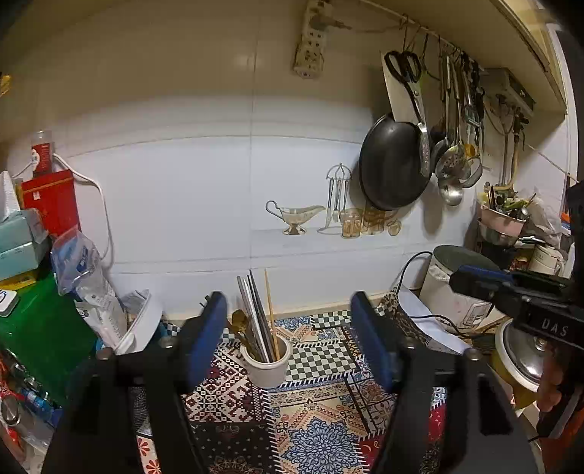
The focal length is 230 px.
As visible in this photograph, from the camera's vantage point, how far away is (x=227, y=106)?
1.292ft

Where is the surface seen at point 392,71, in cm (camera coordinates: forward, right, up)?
(37.4, 21.6, 35.3)

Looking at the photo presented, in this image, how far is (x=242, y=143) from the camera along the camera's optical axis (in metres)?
0.432

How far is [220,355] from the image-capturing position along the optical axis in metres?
0.480

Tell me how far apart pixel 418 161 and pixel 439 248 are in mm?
337

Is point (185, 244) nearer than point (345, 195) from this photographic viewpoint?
Yes

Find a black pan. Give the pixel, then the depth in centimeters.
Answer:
(393, 162), 44.3 centimeters

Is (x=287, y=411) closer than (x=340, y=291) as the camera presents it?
Yes

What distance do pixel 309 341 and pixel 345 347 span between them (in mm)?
94

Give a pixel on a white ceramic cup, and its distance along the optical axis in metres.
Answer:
[266, 367], 0.371 metres

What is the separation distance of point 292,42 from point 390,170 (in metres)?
0.349

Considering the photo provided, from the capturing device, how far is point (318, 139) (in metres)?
0.466

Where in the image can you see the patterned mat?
(319,439)

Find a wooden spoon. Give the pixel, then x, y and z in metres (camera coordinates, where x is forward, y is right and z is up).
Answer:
(238,321), at (0.396, -0.097, -0.153)

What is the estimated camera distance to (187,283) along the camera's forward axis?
0.511 meters

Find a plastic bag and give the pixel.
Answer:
[86,273]

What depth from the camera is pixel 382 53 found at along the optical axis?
358mm

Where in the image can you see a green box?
[34, 326]

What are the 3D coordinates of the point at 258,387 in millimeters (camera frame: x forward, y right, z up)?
(410, -69, -313)

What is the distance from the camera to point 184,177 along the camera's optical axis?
42.6 cm

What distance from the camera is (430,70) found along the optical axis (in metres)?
0.437

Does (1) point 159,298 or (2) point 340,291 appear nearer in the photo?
(1) point 159,298

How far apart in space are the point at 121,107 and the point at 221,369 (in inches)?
23.83
